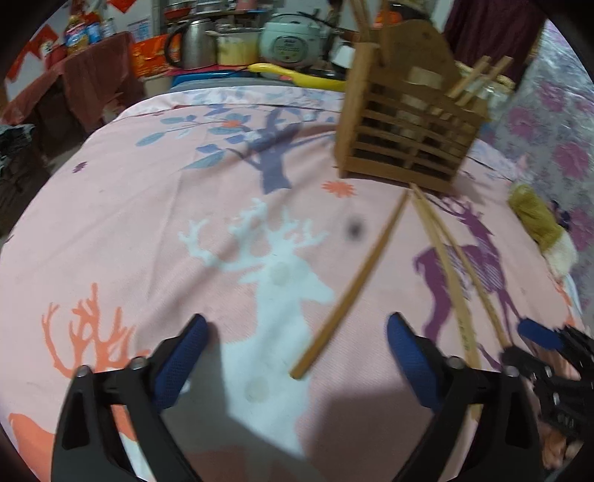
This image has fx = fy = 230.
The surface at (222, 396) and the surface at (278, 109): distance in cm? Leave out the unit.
36.4

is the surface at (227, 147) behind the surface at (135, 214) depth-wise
Yes

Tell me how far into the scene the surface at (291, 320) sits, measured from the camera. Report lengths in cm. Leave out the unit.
12.3

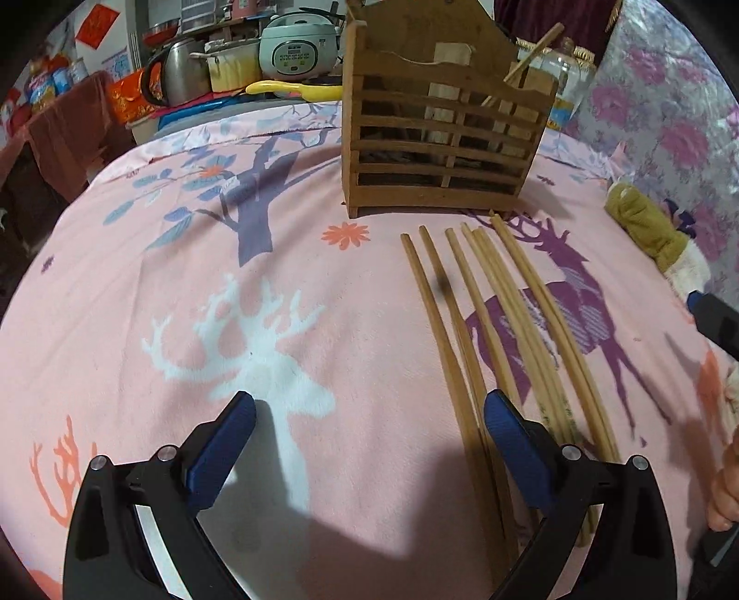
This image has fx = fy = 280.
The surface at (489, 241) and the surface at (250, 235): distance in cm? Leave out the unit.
16.3

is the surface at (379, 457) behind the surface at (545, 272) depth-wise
No

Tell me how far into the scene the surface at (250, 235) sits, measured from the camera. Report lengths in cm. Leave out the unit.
16.9

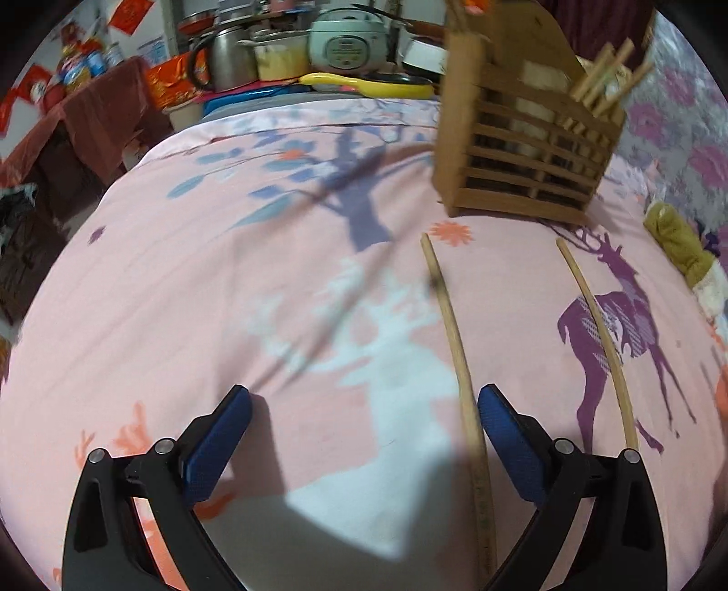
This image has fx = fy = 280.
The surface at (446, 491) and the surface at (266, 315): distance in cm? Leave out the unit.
11.5

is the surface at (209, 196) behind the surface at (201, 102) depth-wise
No

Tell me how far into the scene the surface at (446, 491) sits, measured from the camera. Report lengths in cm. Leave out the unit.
9.1

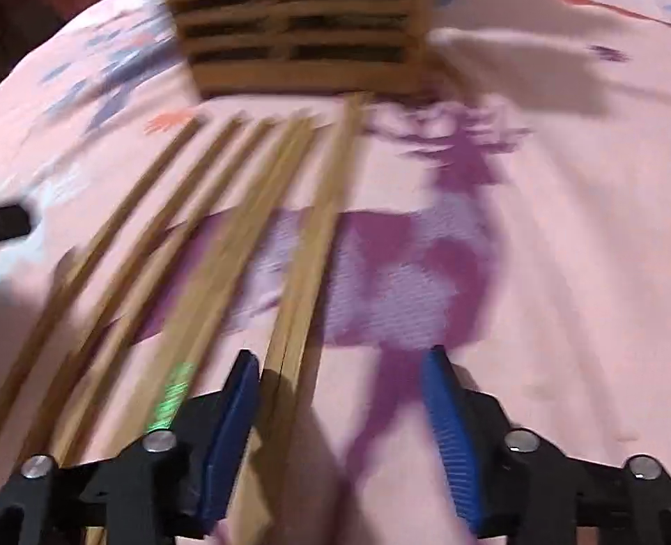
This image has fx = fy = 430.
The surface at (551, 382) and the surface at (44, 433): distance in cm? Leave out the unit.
17.7

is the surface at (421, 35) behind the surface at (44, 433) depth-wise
Yes

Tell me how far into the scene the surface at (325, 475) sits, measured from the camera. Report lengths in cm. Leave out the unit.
11.3

